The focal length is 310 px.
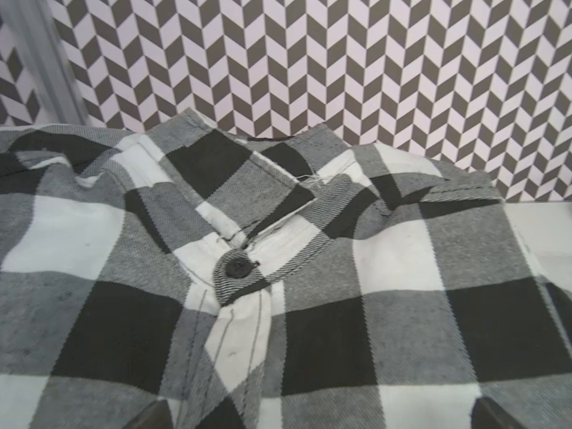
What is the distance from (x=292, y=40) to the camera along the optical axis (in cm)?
37.8

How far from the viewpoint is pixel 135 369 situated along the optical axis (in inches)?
4.33

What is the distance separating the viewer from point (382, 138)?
17.42 inches

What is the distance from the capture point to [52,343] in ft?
0.357

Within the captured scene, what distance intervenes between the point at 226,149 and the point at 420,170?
0.127m

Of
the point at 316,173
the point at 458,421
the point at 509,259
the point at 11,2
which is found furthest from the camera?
the point at 11,2

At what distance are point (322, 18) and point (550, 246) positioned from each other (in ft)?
1.210

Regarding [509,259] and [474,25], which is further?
[474,25]

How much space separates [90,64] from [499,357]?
18.32 inches

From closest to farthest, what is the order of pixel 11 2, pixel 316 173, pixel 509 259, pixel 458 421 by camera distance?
pixel 458 421 → pixel 509 259 → pixel 316 173 → pixel 11 2

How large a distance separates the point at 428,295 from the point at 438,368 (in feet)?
0.094

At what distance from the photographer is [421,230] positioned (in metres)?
0.150

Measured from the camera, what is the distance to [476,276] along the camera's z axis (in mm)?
134

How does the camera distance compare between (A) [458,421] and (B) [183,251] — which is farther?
(B) [183,251]

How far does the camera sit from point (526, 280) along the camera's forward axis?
0.422 feet

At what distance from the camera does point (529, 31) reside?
38.1 centimetres

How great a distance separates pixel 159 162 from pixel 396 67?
345 millimetres

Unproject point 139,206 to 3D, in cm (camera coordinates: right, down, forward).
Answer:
(-7.3, -0.4, 15.4)

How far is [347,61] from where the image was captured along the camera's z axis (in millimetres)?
393

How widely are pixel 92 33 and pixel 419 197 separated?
15.74 inches

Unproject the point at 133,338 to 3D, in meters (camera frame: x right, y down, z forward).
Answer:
(-0.058, 0.044, 0.116)

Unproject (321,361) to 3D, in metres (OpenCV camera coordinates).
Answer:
(0.014, 0.054, 0.119)

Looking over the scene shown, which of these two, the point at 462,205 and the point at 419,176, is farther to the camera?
the point at 419,176
